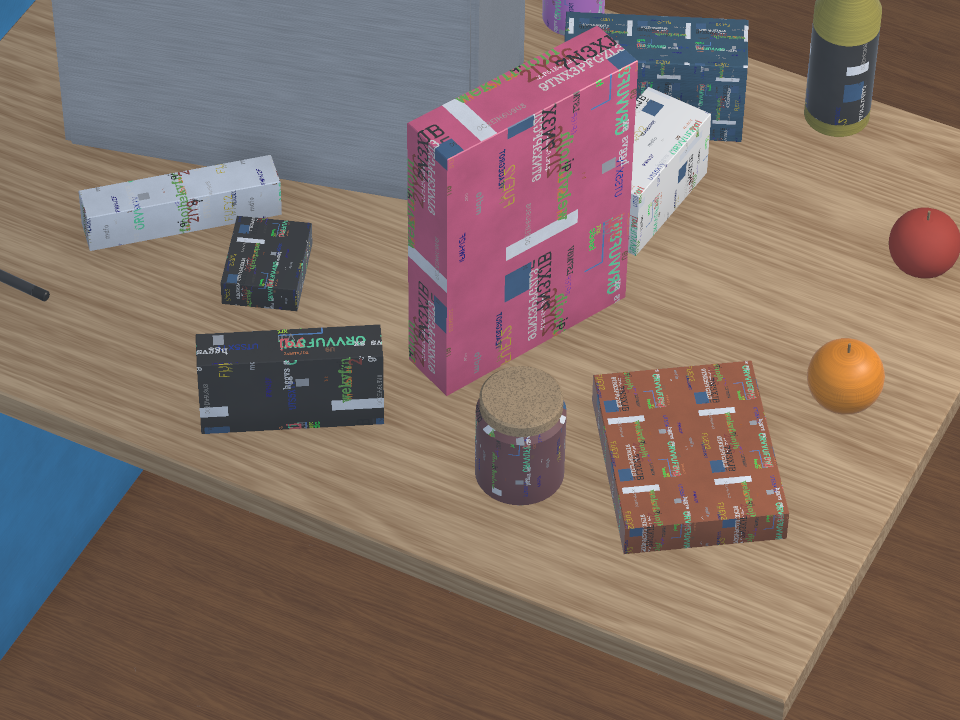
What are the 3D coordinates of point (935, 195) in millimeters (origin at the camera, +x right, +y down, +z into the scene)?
(426, -154, 3499)

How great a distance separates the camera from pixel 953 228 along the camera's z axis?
3.396 metres

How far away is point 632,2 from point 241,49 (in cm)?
168.2

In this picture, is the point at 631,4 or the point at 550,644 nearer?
the point at 550,644

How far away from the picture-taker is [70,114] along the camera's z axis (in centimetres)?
350.8

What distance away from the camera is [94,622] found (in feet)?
14.053

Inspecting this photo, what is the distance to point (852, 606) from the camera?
430.9 cm

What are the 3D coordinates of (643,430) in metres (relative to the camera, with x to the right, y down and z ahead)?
(0.142, 0.061, 3.249)

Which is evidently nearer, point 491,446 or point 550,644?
point 491,446

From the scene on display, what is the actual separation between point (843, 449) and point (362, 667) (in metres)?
1.095

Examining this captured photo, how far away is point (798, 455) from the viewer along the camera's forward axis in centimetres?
327.8

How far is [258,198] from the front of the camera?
345.0 centimetres

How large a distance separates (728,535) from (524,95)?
414mm

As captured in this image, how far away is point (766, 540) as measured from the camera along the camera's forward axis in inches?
126.39

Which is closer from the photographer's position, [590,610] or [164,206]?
[590,610]

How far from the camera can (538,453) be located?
318.3 cm

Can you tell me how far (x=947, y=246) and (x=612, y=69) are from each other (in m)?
0.398
